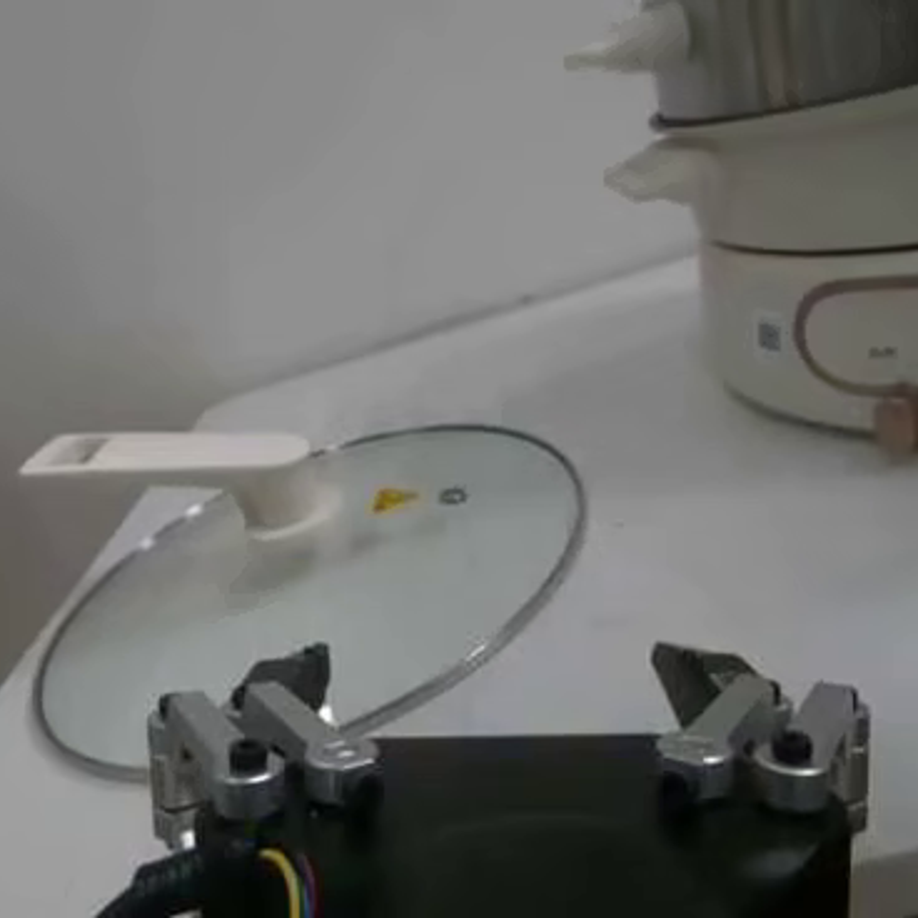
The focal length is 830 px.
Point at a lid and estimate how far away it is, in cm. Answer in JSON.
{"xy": [420, 577], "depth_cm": 38.4}
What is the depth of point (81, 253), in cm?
75.2
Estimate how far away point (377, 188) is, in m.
0.72
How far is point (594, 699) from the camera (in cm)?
28.4
